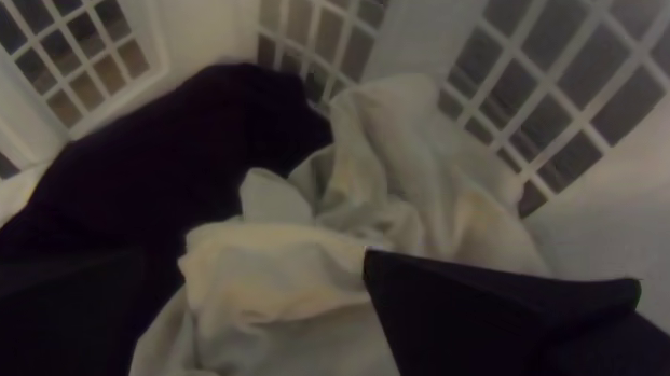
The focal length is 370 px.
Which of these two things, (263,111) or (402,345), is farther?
(263,111)

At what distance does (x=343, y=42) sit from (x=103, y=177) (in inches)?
6.58

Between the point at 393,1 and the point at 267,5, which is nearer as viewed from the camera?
the point at 393,1

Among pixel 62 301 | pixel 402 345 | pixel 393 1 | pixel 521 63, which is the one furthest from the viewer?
pixel 393 1

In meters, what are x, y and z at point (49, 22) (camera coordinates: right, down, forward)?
(-0.169, -0.102, 0.160)

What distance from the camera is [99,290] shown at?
0.233ft

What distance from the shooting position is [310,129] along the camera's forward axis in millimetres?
235

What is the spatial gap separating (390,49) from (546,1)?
89mm

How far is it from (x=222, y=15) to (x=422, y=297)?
22.3 cm

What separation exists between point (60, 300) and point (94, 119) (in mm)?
222

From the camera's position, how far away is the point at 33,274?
0.168ft

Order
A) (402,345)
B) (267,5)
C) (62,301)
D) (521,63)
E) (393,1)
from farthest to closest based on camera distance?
1. (267,5)
2. (393,1)
3. (521,63)
4. (402,345)
5. (62,301)

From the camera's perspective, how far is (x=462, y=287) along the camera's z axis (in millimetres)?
70

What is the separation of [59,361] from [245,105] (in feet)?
0.654

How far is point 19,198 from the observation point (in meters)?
0.193

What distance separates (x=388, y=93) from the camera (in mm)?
177

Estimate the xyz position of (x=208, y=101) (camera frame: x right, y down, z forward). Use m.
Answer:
(-0.081, -0.057, 0.228)

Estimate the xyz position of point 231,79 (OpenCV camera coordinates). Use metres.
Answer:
(-0.068, -0.073, 0.234)

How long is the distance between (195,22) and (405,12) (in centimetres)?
14.9

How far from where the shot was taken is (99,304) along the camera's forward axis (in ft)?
0.233

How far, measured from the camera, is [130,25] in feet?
0.682

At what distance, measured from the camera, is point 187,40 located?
0.774 ft

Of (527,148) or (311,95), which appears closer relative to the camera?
(527,148)
